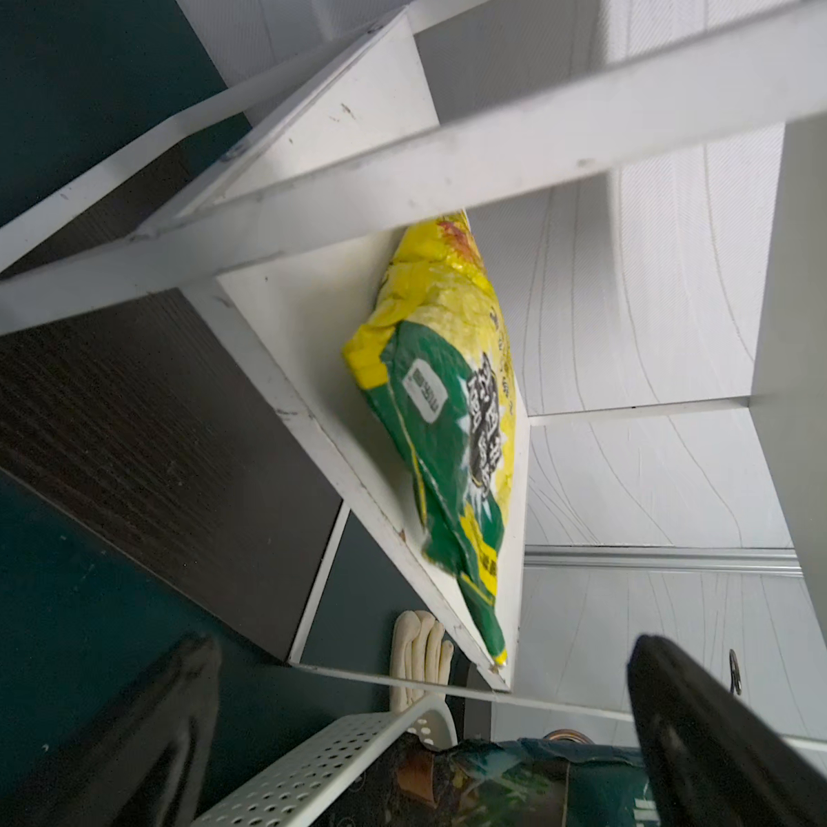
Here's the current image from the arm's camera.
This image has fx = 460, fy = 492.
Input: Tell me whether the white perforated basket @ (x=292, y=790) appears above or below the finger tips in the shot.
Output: below
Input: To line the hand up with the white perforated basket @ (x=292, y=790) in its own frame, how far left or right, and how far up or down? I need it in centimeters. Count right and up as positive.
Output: (-7, -21)
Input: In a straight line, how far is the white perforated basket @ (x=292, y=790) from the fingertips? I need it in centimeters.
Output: 24
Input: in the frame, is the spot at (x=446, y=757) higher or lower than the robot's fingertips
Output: lower
